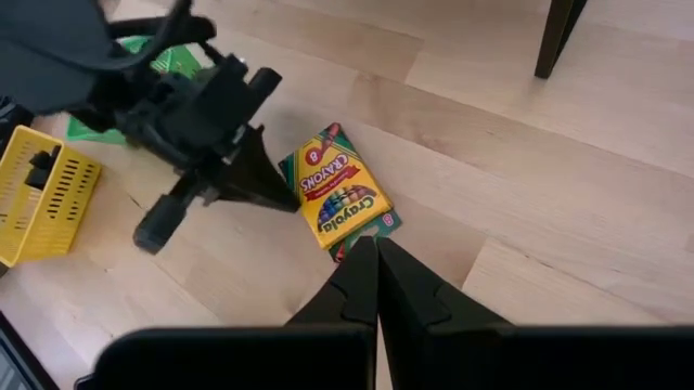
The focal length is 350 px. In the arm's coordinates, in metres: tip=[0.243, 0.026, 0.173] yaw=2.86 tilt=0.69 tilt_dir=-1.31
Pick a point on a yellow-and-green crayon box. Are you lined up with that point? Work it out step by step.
Yellow-and-green crayon box: at (331, 182)
Going straight down, the gripper lands at: (451, 263)
Offset right in the image: about -0.096 m
Offset up in the image: about 0.070 m
Image right, in the arm's axes = (cos(yaw), sin(yaw)) = (cos(2.86), sin(2.86)) = (-0.961, 0.278)
Image up, in the arm's axes = (-sin(yaw), cos(yaw)) = (-0.278, -0.961)
Move = offset right * image right + offset up * image up = -0.096 * (-0.961, 0.278) + 0.070 * (-0.278, -0.961) = (0.073, -0.094) m
New position = tip + move = (0.243, 0.026) + (0.073, -0.094) = (0.316, -0.068) m
Distance to move = sqrt(0.073^2 + (-0.094)^2) = 0.119 m
Lined up (within 0.02 m)? 0.119 >= 0.02, so no
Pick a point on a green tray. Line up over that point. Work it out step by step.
Green tray: at (177, 60)
Going straight down, the gripper lands at: (451, 263)
Offset right in the image: about -0.281 m
Offset up in the image: about 0.226 m
Image right, in the arm's axes = (cos(yaw), sin(yaw)) = (cos(2.86), sin(2.86)) = (-0.961, 0.278)
Image up, in the arm's axes = (-sin(yaw), cos(yaw)) = (-0.278, -0.961)
Move = offset right * image right + offset up * image up = -0.281 * (-0.961, 0.278) + 0.226 * (-0.278, -0.961) = (0.207, -0.295) m
New position = tip + move = (0.243, 0.026) + (0.207, -0.295) = (0.450, -0.269) m
Distance to move = sqrt(0.207^2 + (-0.295)^2) = 0.360 m
Lined up already (within 0.02 m)? 0.360 >= 0.02, so no
